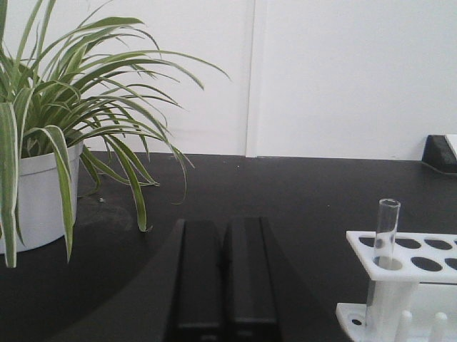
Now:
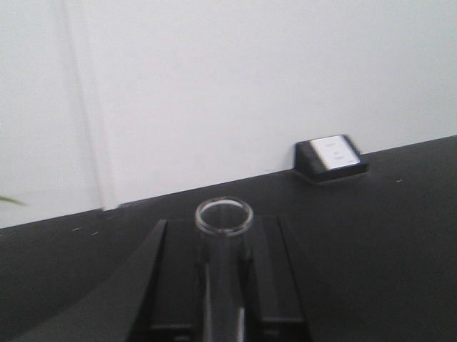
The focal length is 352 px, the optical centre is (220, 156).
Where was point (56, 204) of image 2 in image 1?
[213, 144]
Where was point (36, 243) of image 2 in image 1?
[198, 163]
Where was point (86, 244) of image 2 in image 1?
[233, 170]
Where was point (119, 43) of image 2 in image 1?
[285, 24]
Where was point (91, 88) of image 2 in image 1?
[257, 57]
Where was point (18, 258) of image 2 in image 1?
[186, 168]
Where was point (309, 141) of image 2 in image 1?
[443, 135]
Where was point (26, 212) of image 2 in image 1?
[192, 145]
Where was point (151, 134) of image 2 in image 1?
[294, 101]
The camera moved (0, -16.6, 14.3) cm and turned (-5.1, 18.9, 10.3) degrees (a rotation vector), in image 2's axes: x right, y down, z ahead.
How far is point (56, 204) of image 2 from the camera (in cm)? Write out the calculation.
In image 1: (213, 144)
Lens distortion: small
With the camera's turn undone = (213, 144) rotated by (5.1, -18.9, -10.3) degrees = (86, 123)
Parallax in y = 123 - 204 = -81 px
Pixels from centre = 123 - 156 = -33 px
Depth = (focal length * move down - pixels from centre * move ahead) / parallax = (352 * (-16.6) - (-33) * 14.3) / (-81) = (-5843.2 - (-471.9)) / (-81) = -5371.3 / (-81) = 66.3 cm
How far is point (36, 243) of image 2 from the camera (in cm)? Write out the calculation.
In image 1: (198, 163)
Lens distortion: small
With the camera's turn undone = (198, 163) rotated by (5.1, -18.9, -10.3) degrees = (74, 146)
Parallax in y = 146 - 243 = -97 px
Pixels from centre = 146 - 156 = -10 px
Depth = (focal length * move down - pixels from centre * move ahead) / parallax = (352 * (-16.6) - (-10) * 14.3) / (-97) = (-5843.2 - (-143)) / (-97) = -5700.2 / (-97) = 58.8 cm
